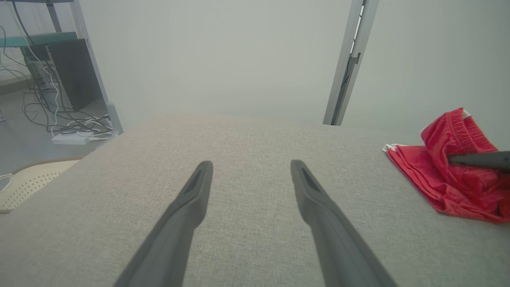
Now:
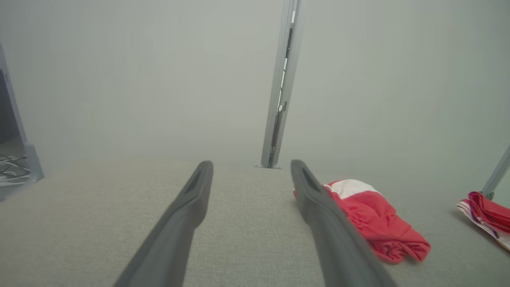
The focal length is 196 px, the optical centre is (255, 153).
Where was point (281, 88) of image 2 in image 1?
[354, 39]
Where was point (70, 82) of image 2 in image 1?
[142, 43]
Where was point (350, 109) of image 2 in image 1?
[438, 62]
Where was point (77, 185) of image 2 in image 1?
[165, 131]
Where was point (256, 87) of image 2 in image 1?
[325, 38]
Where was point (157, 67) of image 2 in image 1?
[221, 22]
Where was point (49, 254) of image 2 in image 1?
[156, 182]
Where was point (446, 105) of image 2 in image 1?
out of view
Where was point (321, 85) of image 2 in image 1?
[405, 32]
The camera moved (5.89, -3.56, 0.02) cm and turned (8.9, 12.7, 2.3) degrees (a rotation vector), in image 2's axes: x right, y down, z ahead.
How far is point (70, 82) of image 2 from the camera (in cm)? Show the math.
Same point in image 1: (142, 43)
Lens distortion: too large to triangulate
Depth by eye ~ 64.8 cm
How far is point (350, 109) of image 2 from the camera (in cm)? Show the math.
Same point in image 1: (438, 62)
Lens distortion: too large to triangulate
Depth by eye ~ 71.5 cm
